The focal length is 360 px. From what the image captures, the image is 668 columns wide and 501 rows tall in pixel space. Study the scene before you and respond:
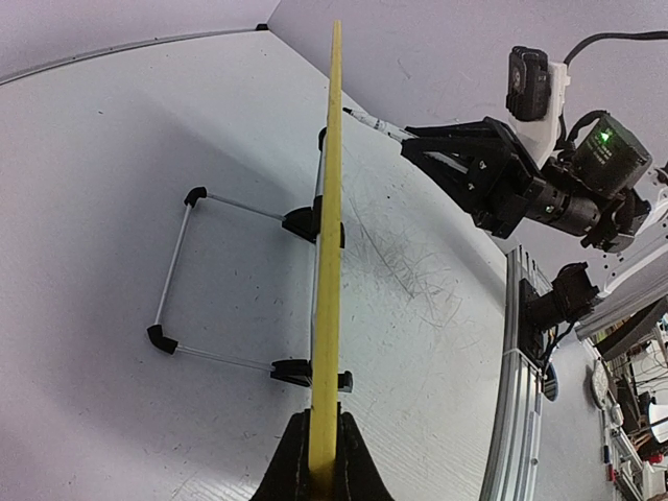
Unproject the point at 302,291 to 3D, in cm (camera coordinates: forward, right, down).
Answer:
(34.2, -2.2, 4.6)

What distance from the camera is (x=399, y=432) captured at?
31.0 cm

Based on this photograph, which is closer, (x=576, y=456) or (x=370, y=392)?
(x=370, y=392)

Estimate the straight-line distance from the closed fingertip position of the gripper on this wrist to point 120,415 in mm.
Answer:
181

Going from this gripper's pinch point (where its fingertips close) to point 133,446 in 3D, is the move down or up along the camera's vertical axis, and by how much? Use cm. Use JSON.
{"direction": "down", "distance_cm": 8.2}

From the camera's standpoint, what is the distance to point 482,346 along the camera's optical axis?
0.467 m

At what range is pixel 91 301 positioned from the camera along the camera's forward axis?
0.726 feet

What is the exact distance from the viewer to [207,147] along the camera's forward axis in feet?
1.222

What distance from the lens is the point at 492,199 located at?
264 mm

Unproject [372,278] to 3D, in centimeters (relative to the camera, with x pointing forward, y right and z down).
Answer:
(40.9, 5.5, 4.0)

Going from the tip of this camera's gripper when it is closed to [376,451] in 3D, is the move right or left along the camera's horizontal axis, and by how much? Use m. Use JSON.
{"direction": "right", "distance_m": 0.047}

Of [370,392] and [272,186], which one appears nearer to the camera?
[370,392]

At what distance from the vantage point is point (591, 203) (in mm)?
265

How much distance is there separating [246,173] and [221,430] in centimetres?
26.7

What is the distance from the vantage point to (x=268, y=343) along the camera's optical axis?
0.290 meters

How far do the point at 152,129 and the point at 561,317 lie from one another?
659mm

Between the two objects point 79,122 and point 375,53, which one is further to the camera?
point 375,53

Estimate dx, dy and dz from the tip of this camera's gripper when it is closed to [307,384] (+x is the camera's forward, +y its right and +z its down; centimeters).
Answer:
(19.0, -1.5, 6.7)

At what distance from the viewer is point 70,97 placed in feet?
0.969

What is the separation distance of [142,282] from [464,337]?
0.404 meters

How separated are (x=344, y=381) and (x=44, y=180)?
0.316 m

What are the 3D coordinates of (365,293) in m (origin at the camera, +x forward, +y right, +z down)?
(0.388, 0.045, 0.055)

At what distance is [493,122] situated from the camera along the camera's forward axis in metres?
0.274

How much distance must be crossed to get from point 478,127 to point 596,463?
0.739 metres

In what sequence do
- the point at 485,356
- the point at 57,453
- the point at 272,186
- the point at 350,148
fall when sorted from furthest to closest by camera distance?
the point at 350,148, the point at 485,356, the point at 272,186, the point at 57,453

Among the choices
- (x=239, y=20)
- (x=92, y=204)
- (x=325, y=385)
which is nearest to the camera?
(x=325, y=385)

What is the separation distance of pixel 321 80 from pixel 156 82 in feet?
1.138
